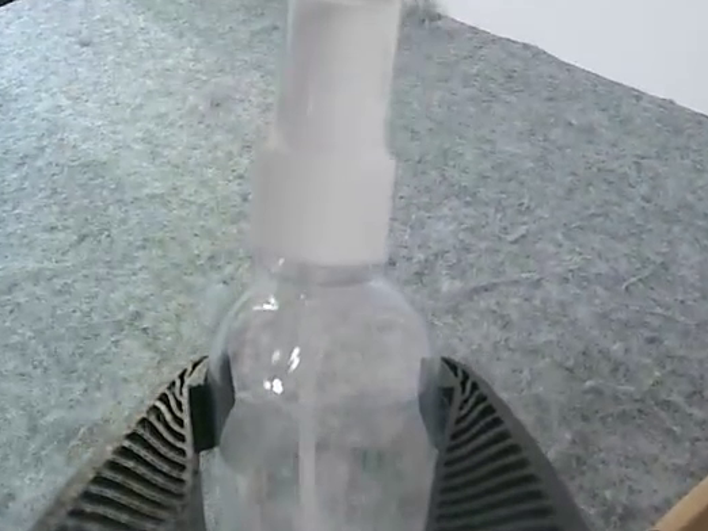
<question>Not the pixel distance, the real one: how far is the spot at pixel (200, 155) from the spot at pixel (642, 413)?</question>
<answer>Roughly 26.3 cm</answer>
<question>Depth of the spot at pixel (422, 149) from the viewer?</question>
<answer>Roughly 36.3 cm</answer>
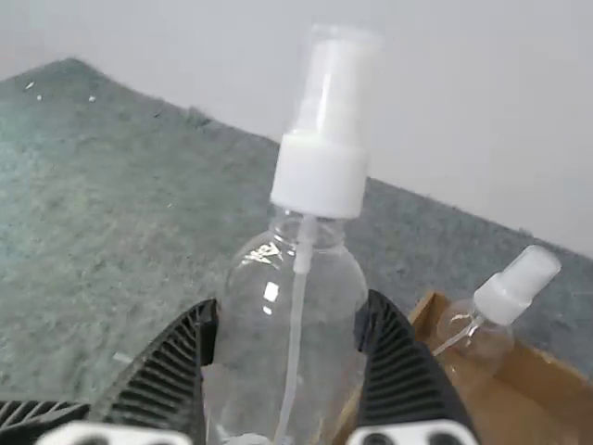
<question>Not the pixel distance, the real one: how far is the spot at pixel (529, 170) from the spot at pixel (488, 33)?</question>
<answer>Roughly 13.2 cm</answer>
<question>Depth of the spot at pixel (423, 235) from the viewer?</question>
<answer>Roughly 41.8 cm</answer>
